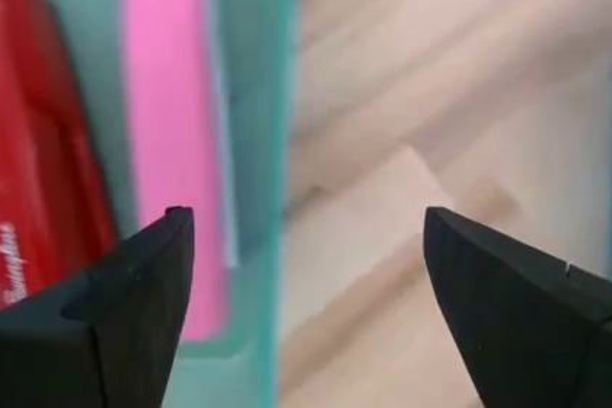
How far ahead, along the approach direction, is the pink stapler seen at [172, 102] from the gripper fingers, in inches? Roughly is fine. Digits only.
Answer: 3
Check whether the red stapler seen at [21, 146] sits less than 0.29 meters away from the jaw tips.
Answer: yep
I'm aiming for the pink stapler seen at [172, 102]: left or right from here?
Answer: left
